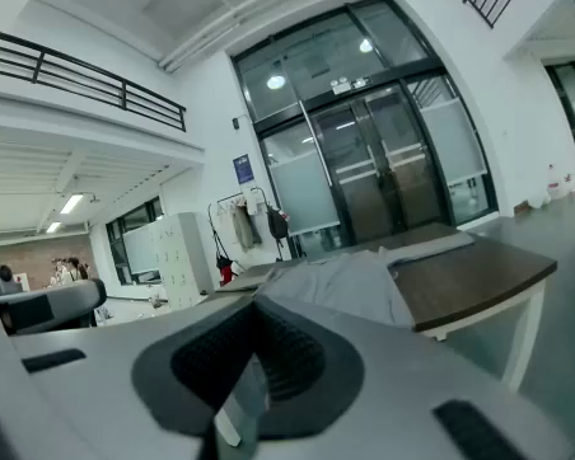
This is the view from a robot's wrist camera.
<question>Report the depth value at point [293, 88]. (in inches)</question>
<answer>109.8</answer>
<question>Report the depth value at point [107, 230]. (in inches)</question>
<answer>185.1</answer>
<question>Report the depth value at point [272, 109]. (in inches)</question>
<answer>115.7</answer>
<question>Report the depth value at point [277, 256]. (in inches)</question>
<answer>117.2</answer>
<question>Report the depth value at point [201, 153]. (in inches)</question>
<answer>119.1</answer>
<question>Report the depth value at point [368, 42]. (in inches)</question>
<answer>91.6</answer>
